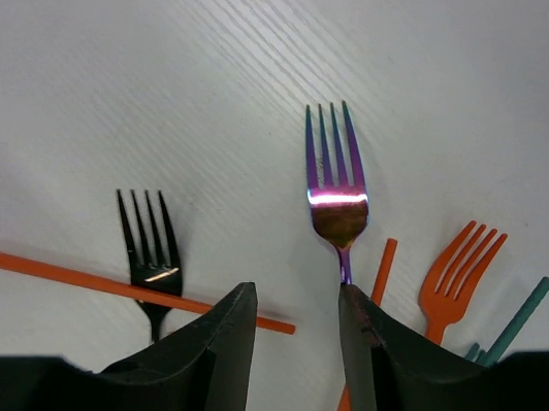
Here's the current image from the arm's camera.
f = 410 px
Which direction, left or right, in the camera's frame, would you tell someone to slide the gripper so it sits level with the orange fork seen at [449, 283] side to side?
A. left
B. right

B.

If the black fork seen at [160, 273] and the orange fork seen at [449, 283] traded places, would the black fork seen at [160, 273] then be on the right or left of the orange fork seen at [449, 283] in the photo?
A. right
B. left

A.

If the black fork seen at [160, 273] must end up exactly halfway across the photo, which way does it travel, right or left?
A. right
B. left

A.

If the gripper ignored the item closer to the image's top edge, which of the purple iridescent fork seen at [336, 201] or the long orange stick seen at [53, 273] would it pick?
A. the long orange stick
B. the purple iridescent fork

A.

